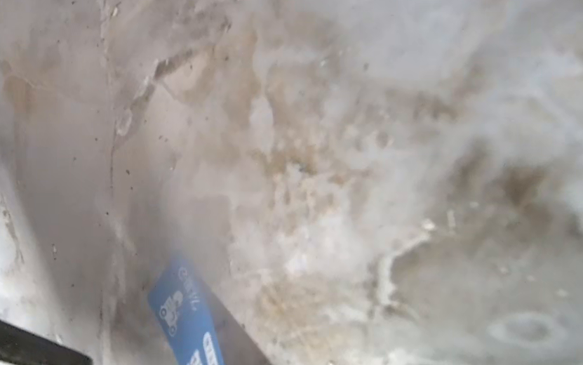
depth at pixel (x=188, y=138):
0.13 meters
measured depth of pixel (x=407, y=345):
0.09 meters
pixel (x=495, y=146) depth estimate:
0.09 meters
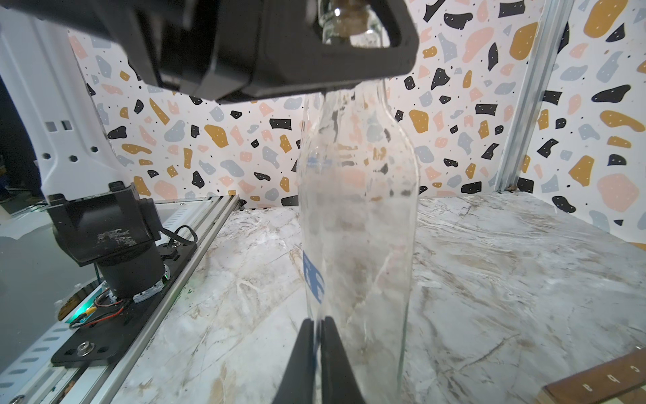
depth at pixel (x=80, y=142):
0.23 meters
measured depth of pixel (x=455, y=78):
0.51 meters
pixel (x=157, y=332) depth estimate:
0.27 meters
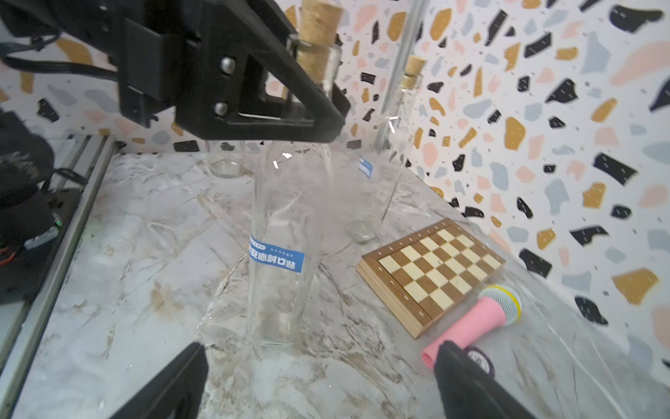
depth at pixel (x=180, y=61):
0.11 meters
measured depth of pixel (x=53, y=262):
0.30 meters
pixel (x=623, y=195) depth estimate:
0.42 meters
